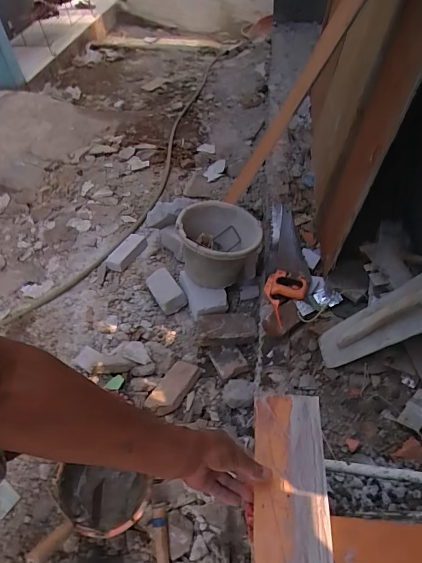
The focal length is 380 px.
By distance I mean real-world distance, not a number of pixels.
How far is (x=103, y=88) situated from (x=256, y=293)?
171.0cm

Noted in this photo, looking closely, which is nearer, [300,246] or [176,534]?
[176,534]

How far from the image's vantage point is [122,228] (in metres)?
1.706

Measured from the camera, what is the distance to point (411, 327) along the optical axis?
1011mm

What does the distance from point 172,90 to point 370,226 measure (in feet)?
5.404

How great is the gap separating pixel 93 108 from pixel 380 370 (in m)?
2.216

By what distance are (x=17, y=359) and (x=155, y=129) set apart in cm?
213.3

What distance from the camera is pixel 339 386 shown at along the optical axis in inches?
44.21

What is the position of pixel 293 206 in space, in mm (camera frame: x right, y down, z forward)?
(346, -317, 1616)

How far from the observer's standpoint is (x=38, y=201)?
1.897 m

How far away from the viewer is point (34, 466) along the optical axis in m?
1.123

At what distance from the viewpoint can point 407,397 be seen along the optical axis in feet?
3.477

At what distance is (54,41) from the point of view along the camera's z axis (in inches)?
91.35

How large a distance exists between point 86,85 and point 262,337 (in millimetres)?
2103

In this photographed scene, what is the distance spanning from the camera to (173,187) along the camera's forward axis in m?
1.842

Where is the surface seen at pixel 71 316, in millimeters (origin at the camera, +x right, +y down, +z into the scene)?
(-520, 129, 1422)

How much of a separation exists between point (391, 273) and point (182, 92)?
186.9 cm

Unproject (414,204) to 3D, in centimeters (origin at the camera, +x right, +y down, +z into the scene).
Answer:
(68.6, -25.8, 129.9)

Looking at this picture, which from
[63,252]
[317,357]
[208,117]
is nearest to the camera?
[317,357]

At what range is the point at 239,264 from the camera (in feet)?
4.173

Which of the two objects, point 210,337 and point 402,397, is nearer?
point 402,397

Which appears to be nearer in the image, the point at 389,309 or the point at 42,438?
the point at 42,438

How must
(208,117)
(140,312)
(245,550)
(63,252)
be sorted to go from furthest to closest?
(208,117)
(63,252)
(140,312)
(245,550)
